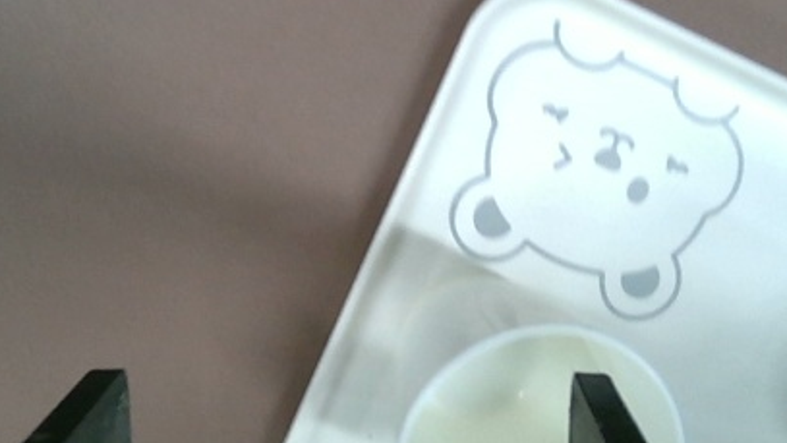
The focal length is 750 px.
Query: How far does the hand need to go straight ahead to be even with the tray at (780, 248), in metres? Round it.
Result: Around 0.12 metres forward.
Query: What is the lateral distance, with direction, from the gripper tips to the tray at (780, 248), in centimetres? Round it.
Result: Just about 16 centimetres right.
